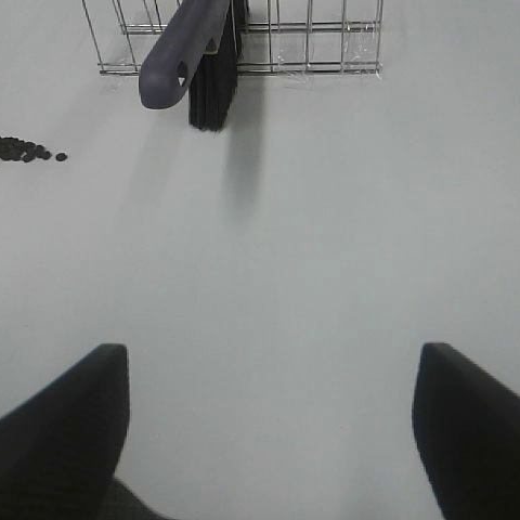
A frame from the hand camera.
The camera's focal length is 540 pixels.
Image-frame vertical shift to point the jaws at the brush handle at (192, 33) = Up
lateral correction for the brush handle at (192, 33) = Left
jaw tips to the brush handle at (192, 33) forward along the tool axis = 12.1 in
